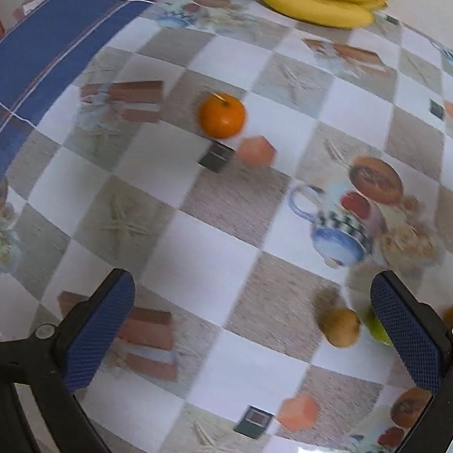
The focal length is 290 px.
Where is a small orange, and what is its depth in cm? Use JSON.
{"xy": [223, 115], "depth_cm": 20.9}
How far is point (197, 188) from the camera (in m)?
0.213
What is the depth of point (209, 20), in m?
0.291
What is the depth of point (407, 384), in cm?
16.1
